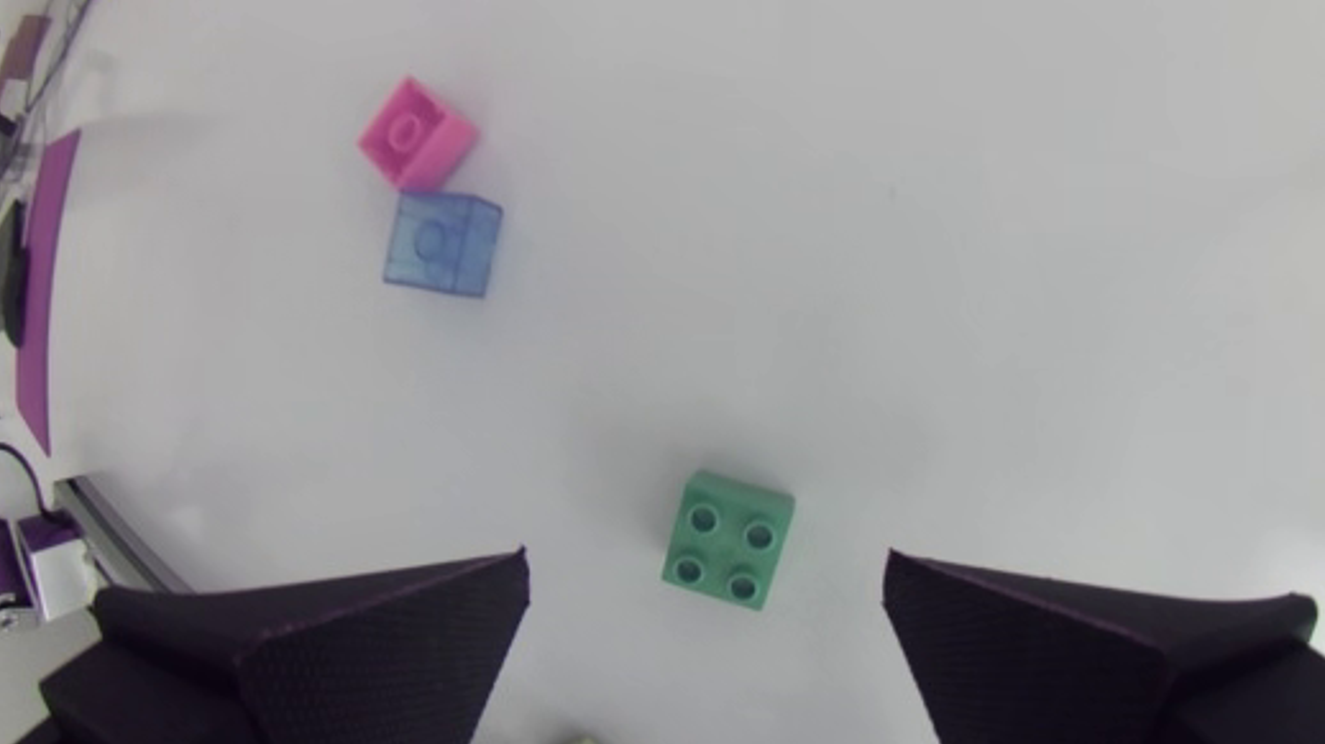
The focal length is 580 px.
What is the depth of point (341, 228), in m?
0.192
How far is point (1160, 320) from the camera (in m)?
0.149
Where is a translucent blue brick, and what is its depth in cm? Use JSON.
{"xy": [443, 241], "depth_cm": 16.2}
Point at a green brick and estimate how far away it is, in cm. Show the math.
Location: (722, 553)
Opposite edges: (676, 525), (779, 555)
Apparent span = sqrt((779 - 676)^2 + (555 - 525)^2) = 107 px
Physical span ≈ 3.0 cm
Depth = focal length * physical span / apparent span = 580 * 3.0 / 107 = 16.3 cm
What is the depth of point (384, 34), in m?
0.179
